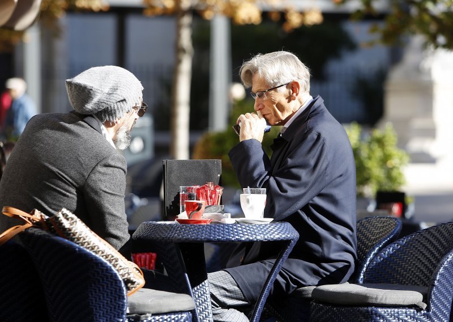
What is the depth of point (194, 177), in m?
7.434
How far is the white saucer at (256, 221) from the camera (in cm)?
685.9
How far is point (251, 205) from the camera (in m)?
7.055
